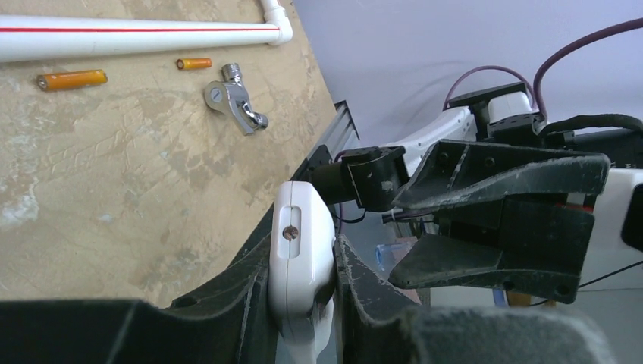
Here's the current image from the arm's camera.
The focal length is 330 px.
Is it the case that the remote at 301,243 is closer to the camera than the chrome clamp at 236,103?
yep
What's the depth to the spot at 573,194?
about 7.7 in
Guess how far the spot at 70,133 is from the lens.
about 8.6 in
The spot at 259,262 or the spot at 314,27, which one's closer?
the spot at 259,262
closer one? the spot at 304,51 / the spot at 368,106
the spot at 304,51
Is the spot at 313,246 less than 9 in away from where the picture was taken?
yep
